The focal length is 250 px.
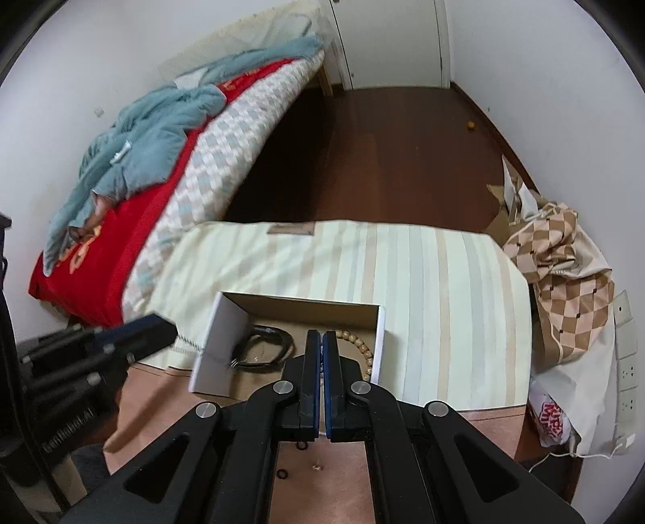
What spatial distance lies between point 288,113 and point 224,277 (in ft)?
5.890

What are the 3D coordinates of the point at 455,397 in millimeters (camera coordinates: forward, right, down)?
(212, 143, 131)

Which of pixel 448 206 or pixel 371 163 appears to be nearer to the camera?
pixel 448 206

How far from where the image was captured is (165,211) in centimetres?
46.5

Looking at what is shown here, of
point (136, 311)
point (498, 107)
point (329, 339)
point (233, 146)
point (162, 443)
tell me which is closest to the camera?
point (162, 443)

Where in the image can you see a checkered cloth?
[564, 258]

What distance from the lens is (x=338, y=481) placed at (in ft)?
0.637

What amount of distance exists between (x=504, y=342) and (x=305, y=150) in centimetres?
133.7

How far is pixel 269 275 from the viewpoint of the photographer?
1.106 ft

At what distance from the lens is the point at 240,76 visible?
3.553ft

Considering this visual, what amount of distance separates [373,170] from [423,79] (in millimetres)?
1349

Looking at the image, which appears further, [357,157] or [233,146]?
[357,157]

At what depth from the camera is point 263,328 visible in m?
0.270

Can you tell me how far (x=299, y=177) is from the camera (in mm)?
1158

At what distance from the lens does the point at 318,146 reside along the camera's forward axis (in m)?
1.270

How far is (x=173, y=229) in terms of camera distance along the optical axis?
1.460ft

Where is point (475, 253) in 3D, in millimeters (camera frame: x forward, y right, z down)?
(278, 202, -26)

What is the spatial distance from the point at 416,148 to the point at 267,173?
802 millimetres
